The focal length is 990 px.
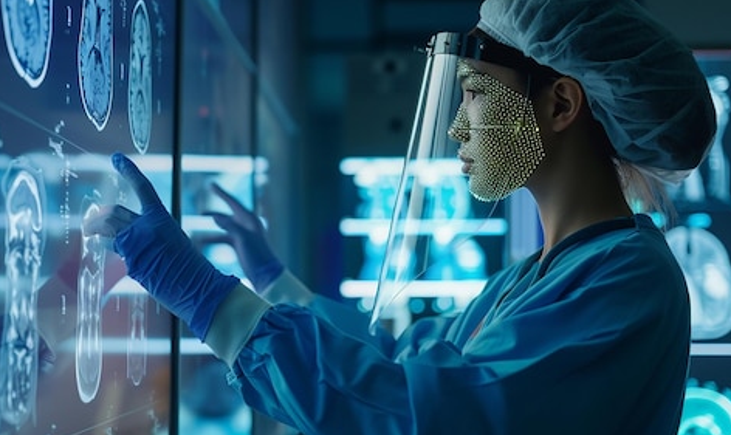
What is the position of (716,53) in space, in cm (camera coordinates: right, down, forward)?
(102, -48, 288)

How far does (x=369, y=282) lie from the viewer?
329 centimetres

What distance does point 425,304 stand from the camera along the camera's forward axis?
11.4 feet

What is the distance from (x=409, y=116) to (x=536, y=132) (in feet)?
6.88

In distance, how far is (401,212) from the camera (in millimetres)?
1511

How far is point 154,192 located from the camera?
1.19 meters

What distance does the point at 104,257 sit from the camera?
1294 mm

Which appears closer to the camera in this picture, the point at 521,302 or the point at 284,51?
the point at 521,302

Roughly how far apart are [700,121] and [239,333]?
725 millimetres

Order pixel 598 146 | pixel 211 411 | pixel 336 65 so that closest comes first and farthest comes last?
pixel 598 146 < pixel 211 411 < pixel 336 65

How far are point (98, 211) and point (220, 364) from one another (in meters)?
1.06

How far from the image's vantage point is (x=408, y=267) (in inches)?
59.3

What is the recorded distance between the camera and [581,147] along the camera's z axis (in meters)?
1.41

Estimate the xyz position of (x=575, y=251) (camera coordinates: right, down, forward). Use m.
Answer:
(0.29, 0.05, 1.36)

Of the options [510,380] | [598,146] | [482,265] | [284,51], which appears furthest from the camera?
[284,51]

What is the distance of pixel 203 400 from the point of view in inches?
80.4

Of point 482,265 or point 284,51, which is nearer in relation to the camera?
point 482,265

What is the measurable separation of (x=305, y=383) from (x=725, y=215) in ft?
6.84

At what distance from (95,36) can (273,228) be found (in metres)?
2.23

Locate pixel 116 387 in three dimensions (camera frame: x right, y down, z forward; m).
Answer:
(-0.34, 0.23, 1.35)

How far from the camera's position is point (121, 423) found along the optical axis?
137 cm

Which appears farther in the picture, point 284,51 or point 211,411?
point 284,51

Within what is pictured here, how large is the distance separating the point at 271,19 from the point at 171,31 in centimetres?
189
